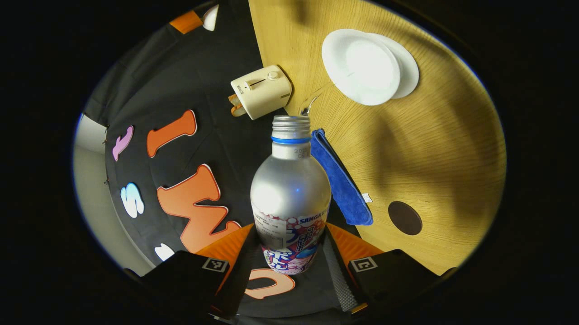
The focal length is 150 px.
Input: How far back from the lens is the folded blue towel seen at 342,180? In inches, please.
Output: Roughly 14.7 inches
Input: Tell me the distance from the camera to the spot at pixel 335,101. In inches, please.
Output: Roughly 9.5 inches
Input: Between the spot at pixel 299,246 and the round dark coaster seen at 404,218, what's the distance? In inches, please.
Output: Roughly 9.3 inches
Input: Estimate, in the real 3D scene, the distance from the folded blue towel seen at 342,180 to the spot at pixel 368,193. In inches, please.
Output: Roughly 3.5 inches
